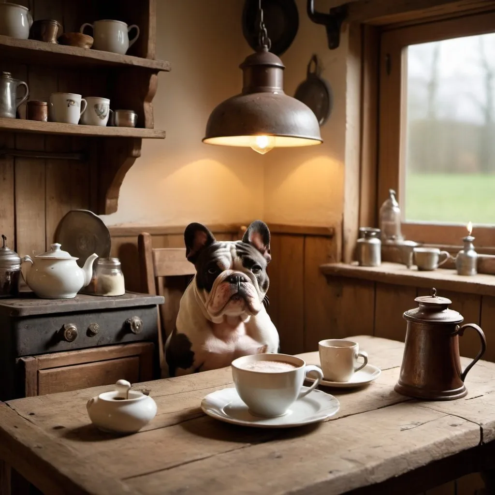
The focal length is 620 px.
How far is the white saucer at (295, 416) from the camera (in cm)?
124.4
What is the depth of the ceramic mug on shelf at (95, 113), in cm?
219.3
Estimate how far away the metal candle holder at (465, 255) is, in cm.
228.9
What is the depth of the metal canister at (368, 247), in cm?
257.2
